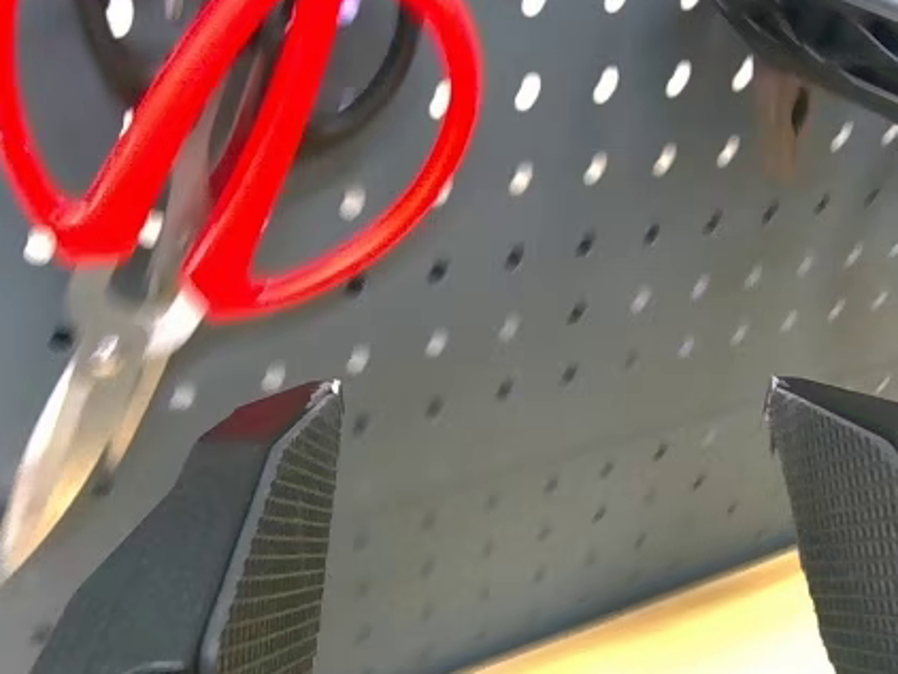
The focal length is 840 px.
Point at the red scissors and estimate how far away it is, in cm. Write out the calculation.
Location: (203, 277)
Edges: (21, 199), (446, 183)
Apparent size = sqrt((446 - 21)^2 + (199 - 183)^2) = 425 px
Actual size ≈ 8.1 cm
Distance from the camera = focal length * actual size / apparent size = 840 * 8.1 / 425 = 16.0 cm
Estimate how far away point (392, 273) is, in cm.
20.8
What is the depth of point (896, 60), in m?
0.15
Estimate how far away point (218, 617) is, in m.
0.06
